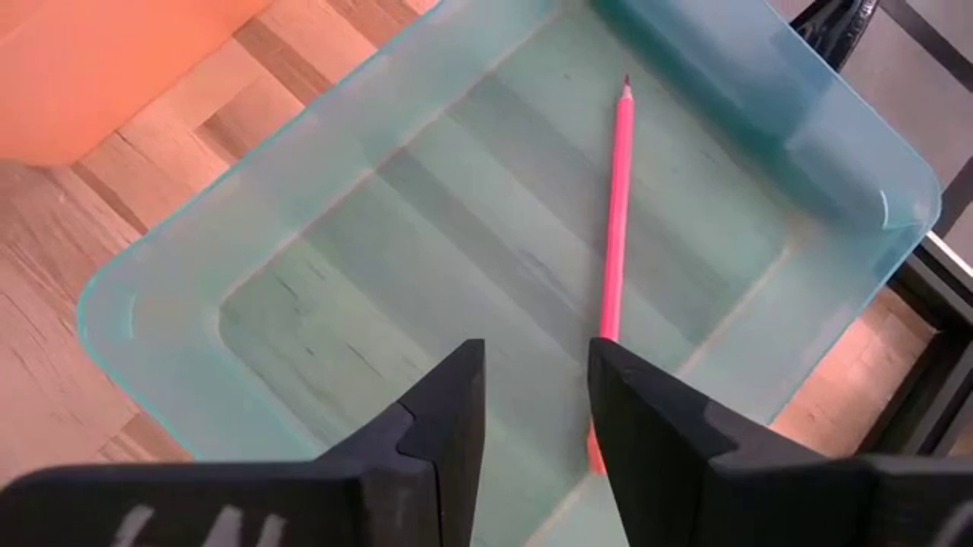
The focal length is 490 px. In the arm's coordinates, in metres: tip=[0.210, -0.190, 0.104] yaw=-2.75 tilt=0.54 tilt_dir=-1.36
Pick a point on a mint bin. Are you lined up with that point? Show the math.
Mint bin: pixel (829, 167)
Going straight down, the gripper lands at: (492, 358)
Error right in the image ≈ 0.152 m
Error up in the image ≈ 0.087 m
Image right, in the arm's axes = (cos(yaw), sin(yaw)) = (cos(-2.75), sin(-2.75)) = (-0.924, -0.382)
Image up, in the arm's axes = (-sin(yaw), cos(yaw)) = (0.382, -0.924)
Move = error right * image right + error up * image up = 0.152 * (-0.924, -0.382) + 0.087 * (0.382, -0.924) = (-0.107, -0.138) m
New position = tip + move = (0.210, -0.190) + (-0.107, -0.138) = (0.103, -0.328) m
Distance to move = sqrt((-0.107)^2 + (-0.138)^2) = 0.175 m
Lined up (within 0.02 m)? 0.175 >= 0.02, so no
